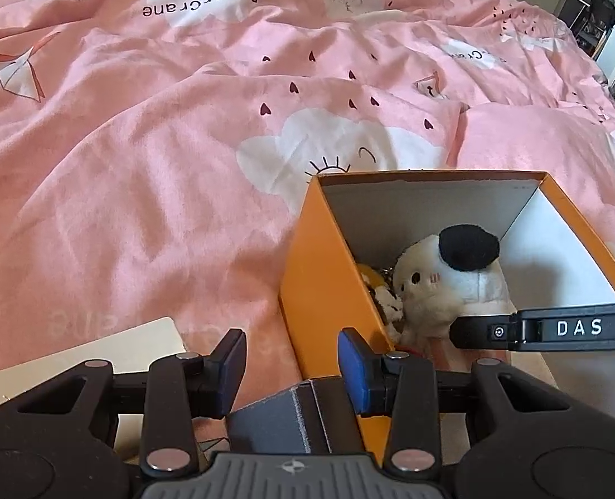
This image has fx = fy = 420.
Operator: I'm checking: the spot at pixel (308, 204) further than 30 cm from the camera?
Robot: No
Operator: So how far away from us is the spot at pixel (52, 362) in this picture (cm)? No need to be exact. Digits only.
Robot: 18
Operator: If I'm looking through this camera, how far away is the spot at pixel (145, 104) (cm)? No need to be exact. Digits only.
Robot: 33
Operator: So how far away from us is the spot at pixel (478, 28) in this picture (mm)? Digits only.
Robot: 867
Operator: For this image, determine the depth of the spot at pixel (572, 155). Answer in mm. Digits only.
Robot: 402
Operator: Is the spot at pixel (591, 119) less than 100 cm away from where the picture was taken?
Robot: Yes
